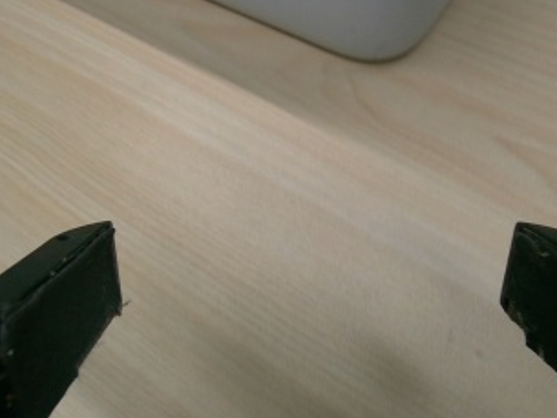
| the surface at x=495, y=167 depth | 0.16 metres |
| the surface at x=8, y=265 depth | 0.14 metres |
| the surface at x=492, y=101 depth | 0.18 metres |
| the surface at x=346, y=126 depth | 0.17 metres |
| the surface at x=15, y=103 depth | 0.18 metres |
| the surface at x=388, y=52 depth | 0.18 metres |
